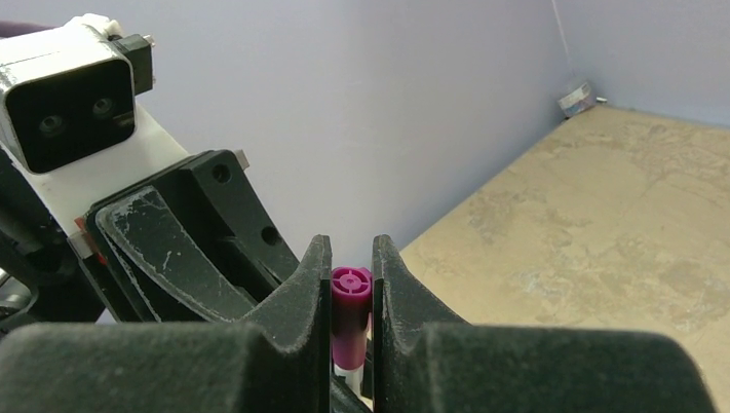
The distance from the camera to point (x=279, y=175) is 672 mm.
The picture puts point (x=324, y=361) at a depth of 91 mm.
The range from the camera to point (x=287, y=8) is 595 mm.
